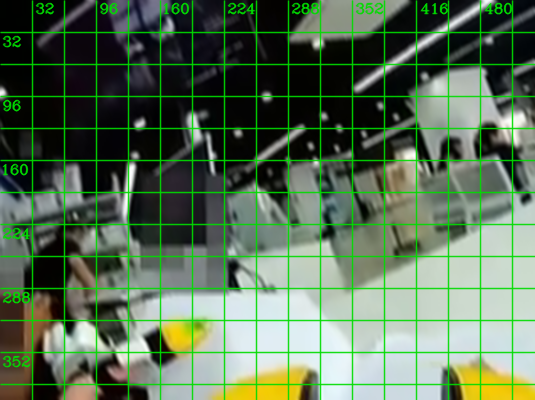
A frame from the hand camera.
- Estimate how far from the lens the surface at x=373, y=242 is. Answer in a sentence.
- In camera coordinates, the surface at x=373, y=242 has a depth of 5039 mm.
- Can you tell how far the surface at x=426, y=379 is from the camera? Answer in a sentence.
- Measured from the camera, the surface at x=426, y=379 is 320 mm away.
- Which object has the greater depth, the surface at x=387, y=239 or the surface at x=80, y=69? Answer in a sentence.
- Of the pair the surface at x=387, y=239 and the surface at x=80, y=69, the one farther out is the surface at x=387, y=239.
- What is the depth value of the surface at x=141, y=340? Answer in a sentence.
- From where the picture was taken, the surface at x=141, y=340 is about 378 mm away.
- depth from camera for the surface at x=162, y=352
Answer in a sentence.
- The distance between the lens and the surface at x=162, y=352 is 377 mm.
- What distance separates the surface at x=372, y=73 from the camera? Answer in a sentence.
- The surface at x=372, y=73 has a depth from the camera of 5002 mm.
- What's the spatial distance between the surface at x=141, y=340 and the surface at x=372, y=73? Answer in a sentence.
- The 3D distance between the surface at x=141, y=340 and the surface at x=372, y=73 comes to 5130 mm.
